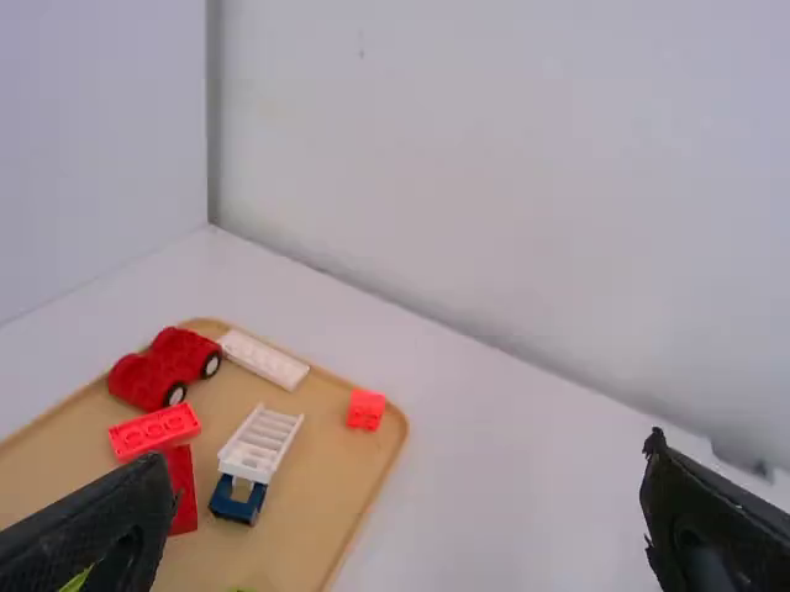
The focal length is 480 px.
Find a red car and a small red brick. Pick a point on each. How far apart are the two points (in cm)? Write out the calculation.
Red car: pixel (166, 368), depth ≈ 42.9 cm
Small red brick: pixel (365, 411), depth ≈ 44.5 cm
Difference in the image plane ≈ 18.3 cm
Depth difference = 44.5 - 42.9 = 1.6 cm
Distance = sqrt(difference in the image plane^2 + depth difference^2) = sqrt(18.3^2 + 1.6^2) = 18.4 cm
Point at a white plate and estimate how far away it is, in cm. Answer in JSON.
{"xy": [263, 358], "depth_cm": 49.0}
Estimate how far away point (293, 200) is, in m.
0.665
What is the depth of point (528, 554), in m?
0.396
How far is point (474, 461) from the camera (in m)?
0.463
